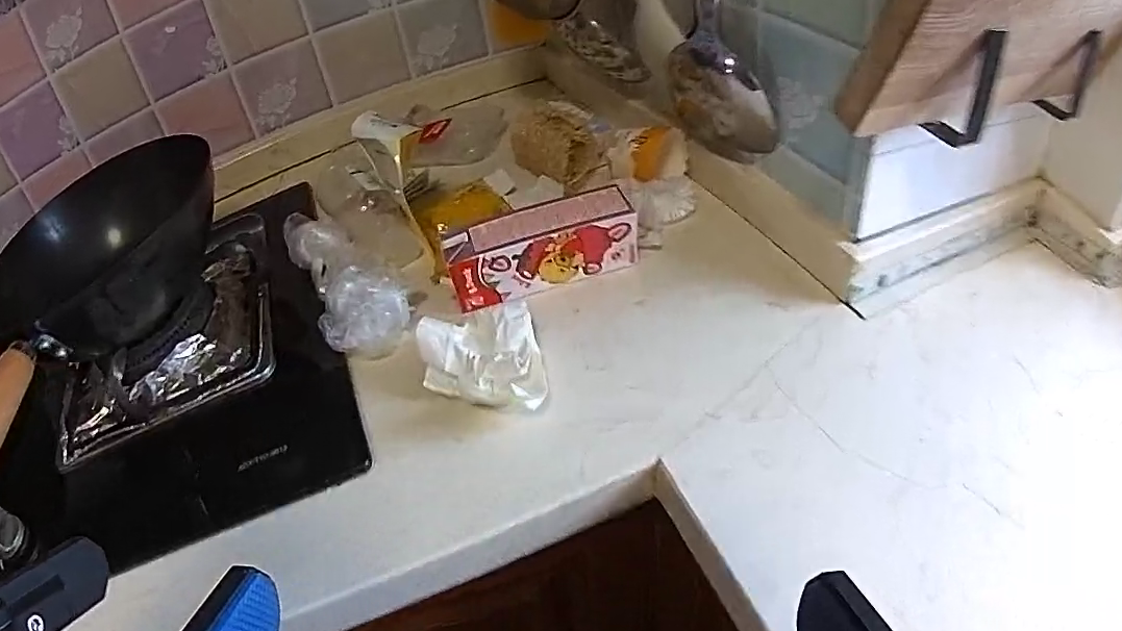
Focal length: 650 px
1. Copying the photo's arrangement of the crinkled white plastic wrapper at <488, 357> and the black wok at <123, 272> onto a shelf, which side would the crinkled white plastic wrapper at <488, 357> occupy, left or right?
right
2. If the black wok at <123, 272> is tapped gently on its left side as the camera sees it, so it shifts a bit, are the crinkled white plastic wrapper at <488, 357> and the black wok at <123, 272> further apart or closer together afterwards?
closer together
